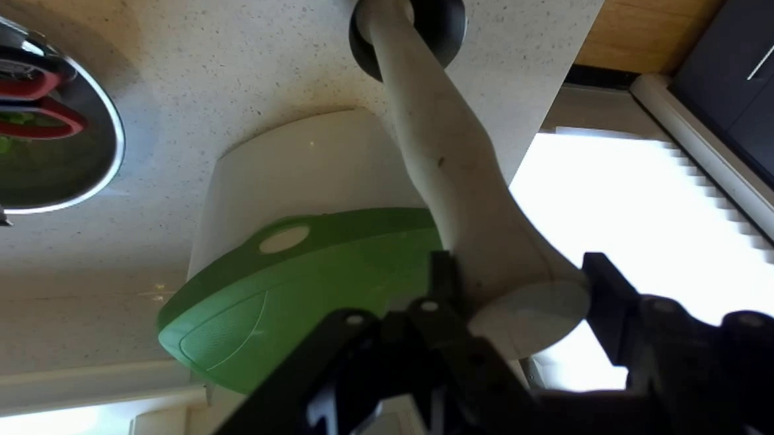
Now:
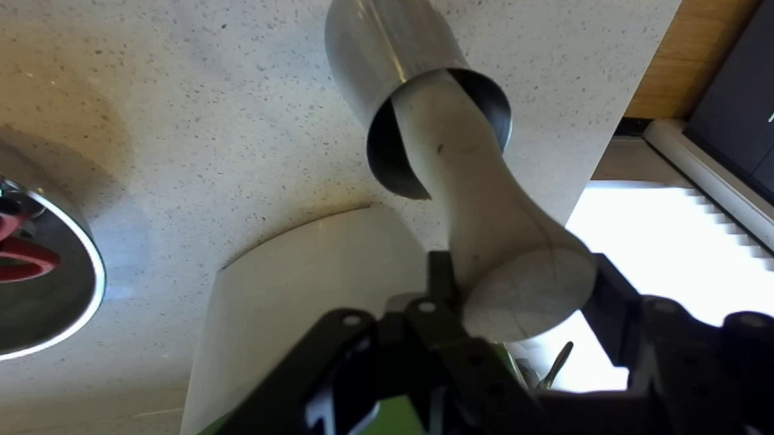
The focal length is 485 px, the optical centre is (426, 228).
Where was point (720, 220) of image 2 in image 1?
[692, 173]
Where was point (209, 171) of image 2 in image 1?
[213, 62]
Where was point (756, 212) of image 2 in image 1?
[726, 166]
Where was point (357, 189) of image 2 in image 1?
[343, 92]
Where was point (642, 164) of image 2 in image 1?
[624, 117]
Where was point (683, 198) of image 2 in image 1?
[660, 151]
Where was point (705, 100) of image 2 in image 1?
[692, 57]
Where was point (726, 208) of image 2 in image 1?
[699, 161]
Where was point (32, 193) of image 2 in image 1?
[67, 57]
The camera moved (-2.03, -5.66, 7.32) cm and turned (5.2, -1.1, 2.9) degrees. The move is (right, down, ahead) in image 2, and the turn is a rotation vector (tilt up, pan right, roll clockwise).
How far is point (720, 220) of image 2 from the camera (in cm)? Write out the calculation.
Same point in image 1: (692, 173)
Lens distortion: small
Without the rotation = (692, 173) rotated by (-5.2, 1.1, -2.9) degrees = (700, 203)
Shift in x = 700 − 720 = -20 px
Pixels from centre = 700 − 426 = 274 px
Depth = (focal length × move right − pixels from centre × move ahead) / shift = (485 × (-2.03) − 274 × 7.32) / (-20) = (-984.55 − 2005.68) / (-20) = -2990.23 / (-20) = 149.5 cm
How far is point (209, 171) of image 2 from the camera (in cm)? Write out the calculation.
Same point in image 1: (213, 62)
Lens distortion: small
Without the rotation = (213, 62) rotated by (-5.2, 1.1, -2.9) degrees = (222, 121)
Shift in y = 121 − 171 = -50 px
Pixels from centre = 121 − 228 = -107 px
Depth = (focal length × move down − pixels from centre × move ahead) / shift = (485 × (-5.66) − (-107) × 7.32) / (-50) = (-2745.1 − (-783.24)) / (-50) = -1961.86 / (-50) = 39.2 cm
